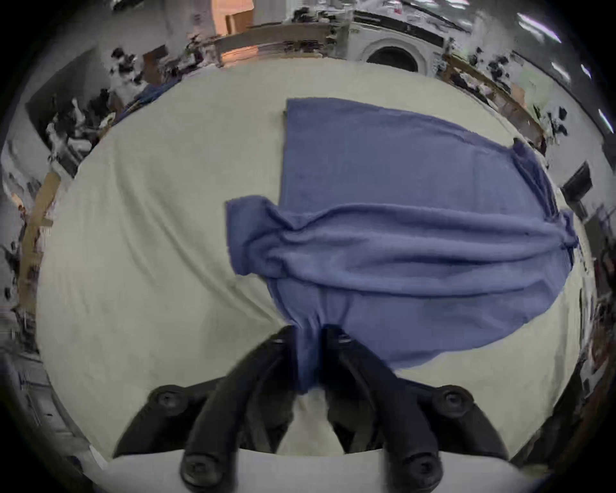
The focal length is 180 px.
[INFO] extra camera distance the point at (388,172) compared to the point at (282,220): 1 inch
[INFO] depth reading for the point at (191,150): 7 inches
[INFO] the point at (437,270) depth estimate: 6 inches
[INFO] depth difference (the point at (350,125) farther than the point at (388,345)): 2 inches
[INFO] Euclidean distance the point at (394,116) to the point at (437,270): 8 inches
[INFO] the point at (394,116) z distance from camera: 7 inches
